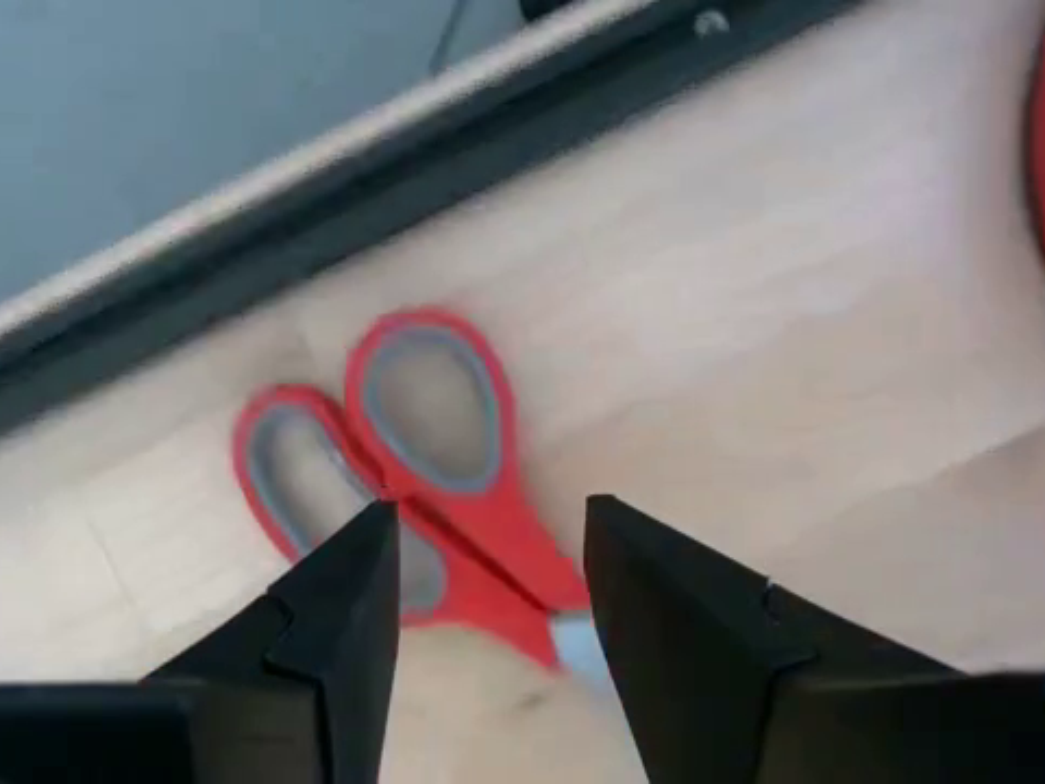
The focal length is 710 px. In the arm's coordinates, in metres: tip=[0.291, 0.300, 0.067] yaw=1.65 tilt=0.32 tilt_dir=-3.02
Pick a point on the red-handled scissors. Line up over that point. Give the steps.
Red-handled scissors: at (427, 491)
Where the gripper would land: (467, 466)
Error right in the image: about -0.010 m
Error up in the image: about -0.006 m
Image right, in the arm's axes = (cos(yaw), sin(yaw)) = (cos(1.65), sin(1.65)) = (-0.079, 0.997)
Image up, in the arm's axes = (-sin(yaw), cos(yaw)) = (-0.997, -0.079)
Move = error right * image right + error up * image up = -0.010 * (-0.079, 0.997) + (-0.006) * (-0.997, -0.079) = (0.007, -0.009) m
Goal = tip + move = (0.291, 0.300) + (0.007, -0.009) = (0.298, 0.291) m
Length of the move = sqrt(0.007^2 + (-0.009)^2) = 0.011 m
Lined up to begin with (within 0.02 m)? 0.011 < 0.02, so yes
